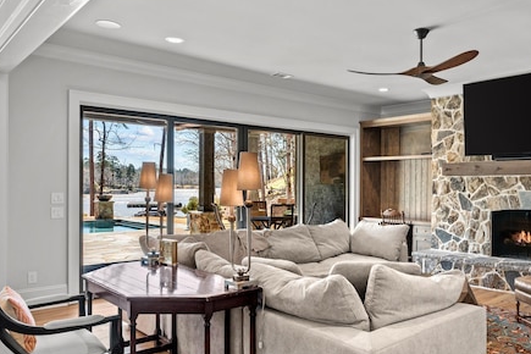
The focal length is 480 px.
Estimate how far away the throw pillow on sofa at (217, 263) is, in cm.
341.4
